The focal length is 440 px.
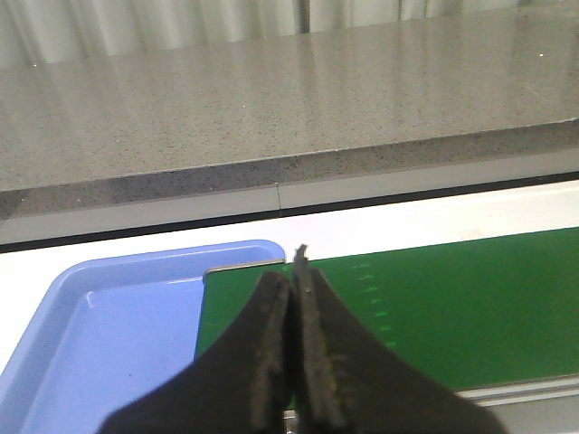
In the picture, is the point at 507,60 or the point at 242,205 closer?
the point at 242,205

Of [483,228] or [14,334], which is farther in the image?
[483,228]

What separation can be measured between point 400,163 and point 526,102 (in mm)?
200

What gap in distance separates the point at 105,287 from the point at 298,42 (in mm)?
746

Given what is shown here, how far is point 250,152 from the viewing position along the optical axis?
1.891ft

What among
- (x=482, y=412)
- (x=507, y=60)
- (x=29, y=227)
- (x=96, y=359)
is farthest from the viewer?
(x=507, y=60)

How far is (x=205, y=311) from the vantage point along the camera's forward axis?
1.272ft

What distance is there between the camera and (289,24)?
1.101 metres

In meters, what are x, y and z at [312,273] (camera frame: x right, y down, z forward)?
(0.006, 0.019, 0.112)

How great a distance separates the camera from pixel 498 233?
0.537m

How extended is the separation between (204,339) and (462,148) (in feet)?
1.289

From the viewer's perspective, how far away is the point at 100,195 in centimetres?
57.0

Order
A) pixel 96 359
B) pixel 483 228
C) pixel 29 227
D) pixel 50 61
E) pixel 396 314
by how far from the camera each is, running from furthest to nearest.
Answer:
1. pixel 50 61
2. pixel 29 227
3. pixel 483 228
4. pixel 96 359
5. pixel 396 314

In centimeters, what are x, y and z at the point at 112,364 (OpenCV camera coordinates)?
(-17.1, 16.1, 43.0)

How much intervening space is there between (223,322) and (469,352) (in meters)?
0.193

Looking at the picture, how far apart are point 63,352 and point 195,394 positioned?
0.458 m

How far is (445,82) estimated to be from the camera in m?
0.709

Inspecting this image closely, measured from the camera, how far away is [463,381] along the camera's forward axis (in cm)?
30.6

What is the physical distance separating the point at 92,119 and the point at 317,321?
744 mm

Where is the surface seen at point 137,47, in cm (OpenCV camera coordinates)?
(-38.4, -37.7, 112.6)

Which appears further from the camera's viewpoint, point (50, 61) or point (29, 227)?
point (50, 61)

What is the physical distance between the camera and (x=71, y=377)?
423 millimetres

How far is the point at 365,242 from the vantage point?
1.798 feet
